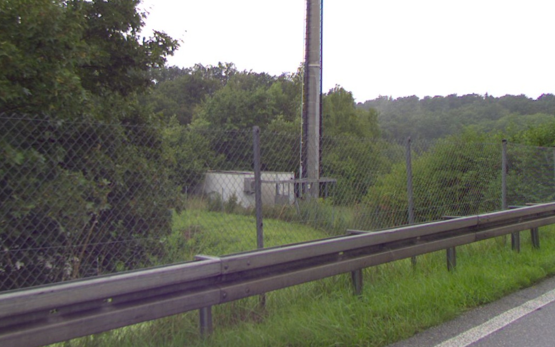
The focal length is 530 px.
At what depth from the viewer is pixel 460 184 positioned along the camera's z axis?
17397 millimetres

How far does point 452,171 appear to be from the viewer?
57.4 ft

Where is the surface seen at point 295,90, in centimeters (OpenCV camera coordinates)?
(193, -877, 5867)

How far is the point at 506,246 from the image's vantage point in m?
8.94

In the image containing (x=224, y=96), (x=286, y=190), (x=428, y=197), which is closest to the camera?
(x=428, y=197)

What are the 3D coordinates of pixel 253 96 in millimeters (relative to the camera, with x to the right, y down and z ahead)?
(-2390, -7287, 52406)

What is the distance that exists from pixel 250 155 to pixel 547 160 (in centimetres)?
3536

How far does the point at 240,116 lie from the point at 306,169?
769 centimetres

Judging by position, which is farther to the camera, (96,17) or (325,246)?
(325,246)

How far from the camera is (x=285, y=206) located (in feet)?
118

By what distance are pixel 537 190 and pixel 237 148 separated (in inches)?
1421

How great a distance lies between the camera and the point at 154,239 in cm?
3169

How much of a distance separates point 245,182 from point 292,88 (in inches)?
832

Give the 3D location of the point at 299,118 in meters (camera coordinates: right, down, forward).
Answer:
(1.95, -4.88, 49.60)

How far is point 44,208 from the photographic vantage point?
4.03 m

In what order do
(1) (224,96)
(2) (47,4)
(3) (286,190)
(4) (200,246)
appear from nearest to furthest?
(2) (47,4) → (4) (200,246) → (3) (286,190) → (1) (224,96)

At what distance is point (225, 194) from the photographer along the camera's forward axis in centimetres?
4160

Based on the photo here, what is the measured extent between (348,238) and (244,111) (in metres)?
24.4

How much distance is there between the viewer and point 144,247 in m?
31.3

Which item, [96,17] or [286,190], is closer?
[96,17]

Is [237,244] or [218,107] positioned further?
[218,107]

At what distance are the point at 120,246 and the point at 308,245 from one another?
39.8ft

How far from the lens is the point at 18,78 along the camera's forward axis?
4.58m
